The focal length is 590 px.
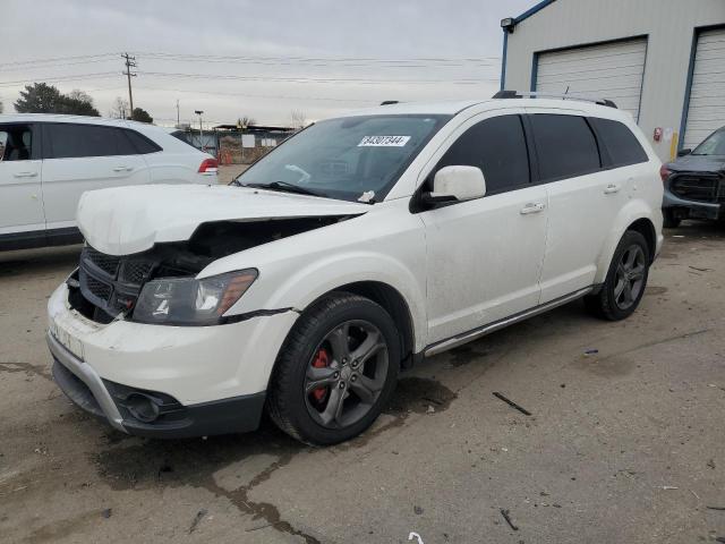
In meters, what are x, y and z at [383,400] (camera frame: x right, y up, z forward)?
(0.11, -0.69, 3.15)

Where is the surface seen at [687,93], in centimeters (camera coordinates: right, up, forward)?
(802, 441, 1459)

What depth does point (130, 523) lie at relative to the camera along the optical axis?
7.95 feet

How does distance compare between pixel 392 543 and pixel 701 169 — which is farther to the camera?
pixel 701 169

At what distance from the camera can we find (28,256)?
8008mm

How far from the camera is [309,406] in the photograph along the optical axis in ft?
9.31

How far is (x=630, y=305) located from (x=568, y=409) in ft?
6.70

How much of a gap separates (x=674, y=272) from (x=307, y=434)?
574 centimetres

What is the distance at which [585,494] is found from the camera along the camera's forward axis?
260cm

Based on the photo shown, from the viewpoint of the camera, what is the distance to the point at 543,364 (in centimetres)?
412

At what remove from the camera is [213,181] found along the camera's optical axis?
786cm

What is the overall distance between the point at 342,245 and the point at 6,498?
187 cm

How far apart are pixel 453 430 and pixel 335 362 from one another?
0.79 metres

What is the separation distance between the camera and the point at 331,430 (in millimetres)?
2928

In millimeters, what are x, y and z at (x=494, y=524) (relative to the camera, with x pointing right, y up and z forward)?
(540, -1031, 2416)

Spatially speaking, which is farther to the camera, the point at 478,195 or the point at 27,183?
the point at 27,183

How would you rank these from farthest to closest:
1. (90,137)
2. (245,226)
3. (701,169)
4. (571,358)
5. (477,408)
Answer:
1. (701,169)
2. (90,137)
3. (571,358)
4. (477,408)
5. (245,226)

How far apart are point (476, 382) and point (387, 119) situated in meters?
1.78

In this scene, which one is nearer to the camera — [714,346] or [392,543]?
[392,543]

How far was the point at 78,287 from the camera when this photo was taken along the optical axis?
10.4 feet

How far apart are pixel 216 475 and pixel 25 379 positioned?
6.28ft

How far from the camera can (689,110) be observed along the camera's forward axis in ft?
48.6

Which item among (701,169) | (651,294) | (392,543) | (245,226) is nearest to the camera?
(392,543)
